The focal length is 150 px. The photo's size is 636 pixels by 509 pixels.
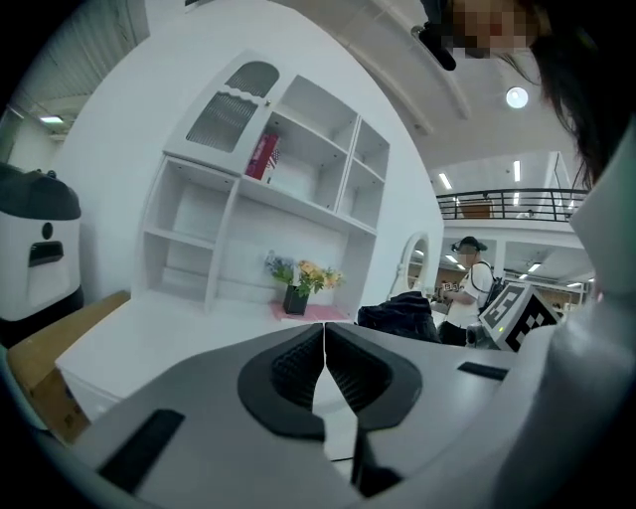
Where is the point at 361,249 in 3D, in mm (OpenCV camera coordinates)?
(241, -20, 872)

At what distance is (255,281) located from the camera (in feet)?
2.382

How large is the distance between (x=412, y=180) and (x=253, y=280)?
1.795 metres

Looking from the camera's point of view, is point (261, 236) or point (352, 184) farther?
point (352, 184)

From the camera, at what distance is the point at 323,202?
0.742 meters

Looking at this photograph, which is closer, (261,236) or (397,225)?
(261,236)

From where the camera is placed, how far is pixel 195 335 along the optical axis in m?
0.318

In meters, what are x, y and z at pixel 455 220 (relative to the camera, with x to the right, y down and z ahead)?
(3.689, -0.883, 3.236)

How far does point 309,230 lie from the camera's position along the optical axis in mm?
854

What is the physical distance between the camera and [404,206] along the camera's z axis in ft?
4.395

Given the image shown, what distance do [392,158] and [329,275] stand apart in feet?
4.273

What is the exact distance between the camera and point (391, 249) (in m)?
1.269

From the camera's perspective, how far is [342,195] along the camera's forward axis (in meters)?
0.661

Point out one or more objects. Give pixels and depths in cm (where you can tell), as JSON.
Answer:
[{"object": "umbrella", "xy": [397, 315]}, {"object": "red book", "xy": [260, 157], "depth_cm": 53.8}]

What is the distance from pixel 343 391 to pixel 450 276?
7054 millimetres

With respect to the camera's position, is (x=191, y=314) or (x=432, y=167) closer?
(x=191, y=314)

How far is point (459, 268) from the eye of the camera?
4564 millimetres

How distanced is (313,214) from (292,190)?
20.6 centimetres
